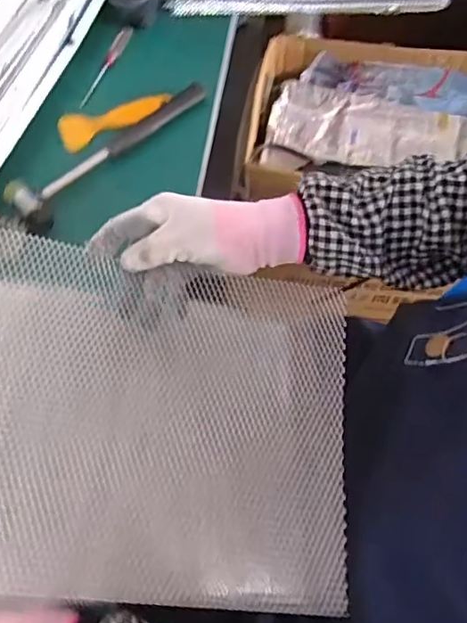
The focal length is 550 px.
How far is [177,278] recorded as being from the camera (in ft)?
1.51

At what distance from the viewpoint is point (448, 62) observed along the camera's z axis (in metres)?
0.78

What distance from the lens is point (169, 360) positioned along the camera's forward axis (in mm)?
463

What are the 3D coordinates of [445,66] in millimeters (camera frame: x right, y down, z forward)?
(299, -351, 784)

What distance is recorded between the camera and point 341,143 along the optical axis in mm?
779

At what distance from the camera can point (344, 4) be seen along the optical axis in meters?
0.65

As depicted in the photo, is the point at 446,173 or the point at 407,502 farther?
the point at 446,173

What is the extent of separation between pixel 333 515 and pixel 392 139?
22.13 inches

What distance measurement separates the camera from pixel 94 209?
591 millimetres

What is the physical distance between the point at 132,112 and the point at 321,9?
0.27 m

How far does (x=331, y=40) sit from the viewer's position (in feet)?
2.63

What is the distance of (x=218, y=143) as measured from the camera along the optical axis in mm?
1125

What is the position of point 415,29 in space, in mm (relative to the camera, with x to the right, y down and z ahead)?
(269, -422, 820)

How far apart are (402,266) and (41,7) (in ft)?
1.53

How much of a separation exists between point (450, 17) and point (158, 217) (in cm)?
63.2

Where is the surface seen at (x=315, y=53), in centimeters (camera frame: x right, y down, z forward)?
(12.1, -39.3, 82.8)

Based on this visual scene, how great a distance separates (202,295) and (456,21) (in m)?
0.65

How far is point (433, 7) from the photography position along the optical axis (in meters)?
0.66

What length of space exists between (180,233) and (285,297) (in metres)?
0.11

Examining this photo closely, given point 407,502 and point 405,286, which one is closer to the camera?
point 407,502
